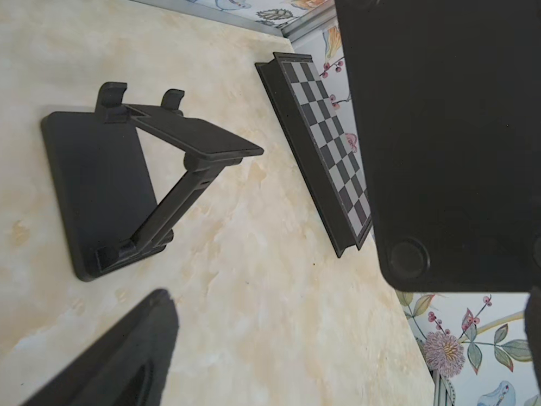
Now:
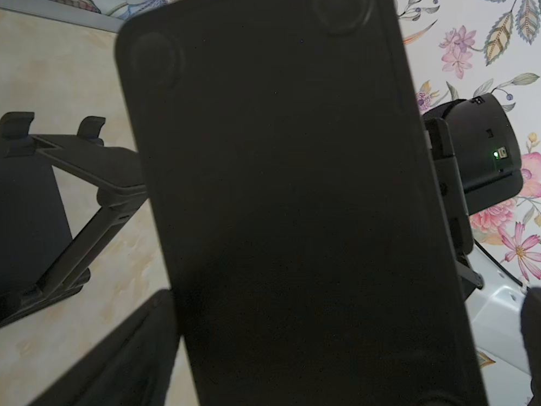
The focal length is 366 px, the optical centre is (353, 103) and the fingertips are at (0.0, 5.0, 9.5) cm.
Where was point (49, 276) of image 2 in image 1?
[140, 233]
